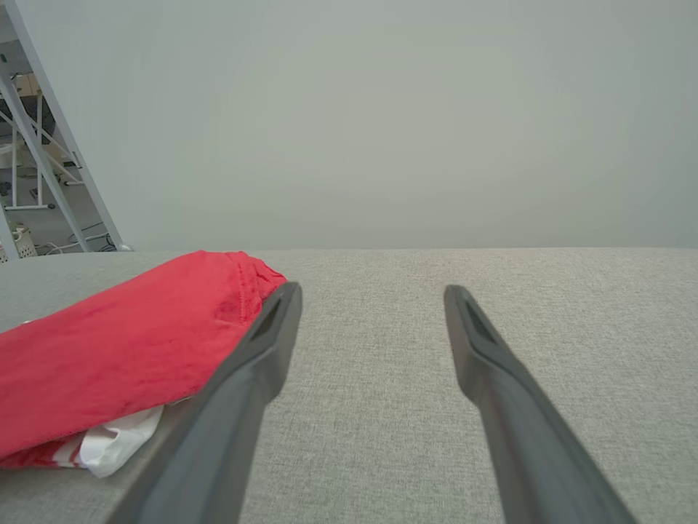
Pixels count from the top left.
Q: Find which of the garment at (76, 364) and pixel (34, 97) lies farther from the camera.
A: pixel (34, 97)
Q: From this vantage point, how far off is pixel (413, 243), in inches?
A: about 26.3 inches
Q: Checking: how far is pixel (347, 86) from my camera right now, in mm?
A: about 548 millimeters
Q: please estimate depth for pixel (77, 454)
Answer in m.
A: about 0.204 meters
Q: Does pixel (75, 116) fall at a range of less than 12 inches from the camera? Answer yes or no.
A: no
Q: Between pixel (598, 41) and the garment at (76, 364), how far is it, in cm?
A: about 66.2 centimeters
